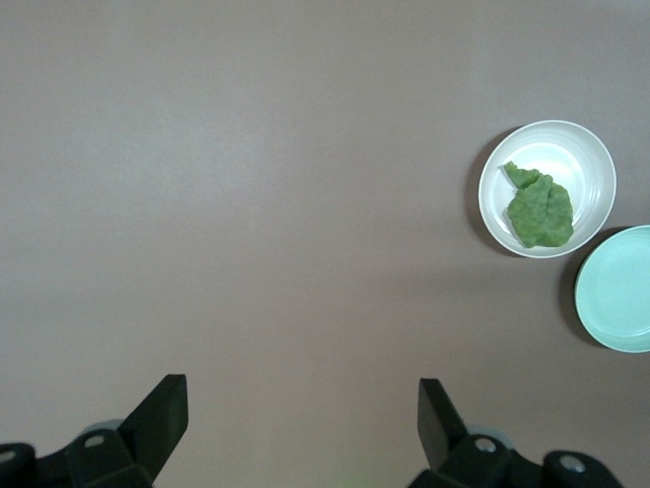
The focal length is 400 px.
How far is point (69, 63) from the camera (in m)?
0.567
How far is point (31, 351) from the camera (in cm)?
64.1
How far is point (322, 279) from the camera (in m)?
0.616
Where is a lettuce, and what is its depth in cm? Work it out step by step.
Pixel: (540, 208)
Edges: (538, 171), (539, 246)
Span in the image = sqrt((539 - 538)^2 + (246 - 171)^2) = 75 px
Physical span: about 11.2 cm
Depth = focal length * physical span / span in the image = 400 * 11.2 / 75 = 59.7 cm
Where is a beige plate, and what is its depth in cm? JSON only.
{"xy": [588, 153], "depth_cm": 56.5}
